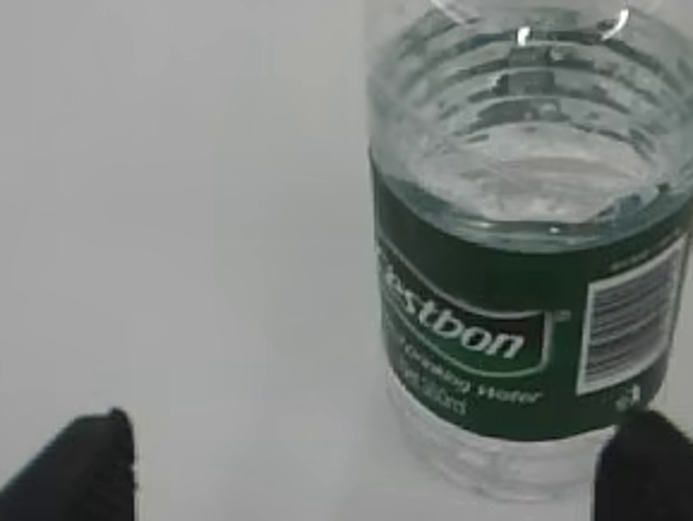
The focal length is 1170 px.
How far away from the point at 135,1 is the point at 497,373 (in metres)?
0.213

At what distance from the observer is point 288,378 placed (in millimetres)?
260

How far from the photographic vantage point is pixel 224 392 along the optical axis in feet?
0.848

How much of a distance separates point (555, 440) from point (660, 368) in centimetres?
2.3

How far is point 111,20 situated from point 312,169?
0.095 metres

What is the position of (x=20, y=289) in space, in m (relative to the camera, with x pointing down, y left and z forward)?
(0.007, 0.078, 0.284)

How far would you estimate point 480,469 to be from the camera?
226 millimetres

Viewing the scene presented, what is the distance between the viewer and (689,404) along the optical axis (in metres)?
0.247

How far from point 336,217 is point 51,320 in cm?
7.3

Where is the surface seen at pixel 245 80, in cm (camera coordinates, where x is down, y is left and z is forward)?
(-5.1, 2.9, 33.5)

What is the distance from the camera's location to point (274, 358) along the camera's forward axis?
264mm

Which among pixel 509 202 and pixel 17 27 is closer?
pixel 509 202

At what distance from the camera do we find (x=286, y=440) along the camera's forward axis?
249 mm

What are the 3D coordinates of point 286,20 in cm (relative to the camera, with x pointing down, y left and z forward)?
(-7.3, 1.8, 35.3)

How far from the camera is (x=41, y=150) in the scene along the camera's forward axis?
319 mm

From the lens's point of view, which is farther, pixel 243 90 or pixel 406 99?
pixel 243 90

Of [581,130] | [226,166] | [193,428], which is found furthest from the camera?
[226,166]

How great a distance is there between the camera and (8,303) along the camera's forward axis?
0.281m

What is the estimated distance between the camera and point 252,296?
27.7 centimetres

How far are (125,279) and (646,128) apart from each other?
0.151 m

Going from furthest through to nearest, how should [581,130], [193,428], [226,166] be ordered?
[226,166] → [193,428] → [581,130]

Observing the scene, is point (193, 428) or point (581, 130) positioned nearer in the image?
point (581, 130)

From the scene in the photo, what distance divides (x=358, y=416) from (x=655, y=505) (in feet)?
0.511
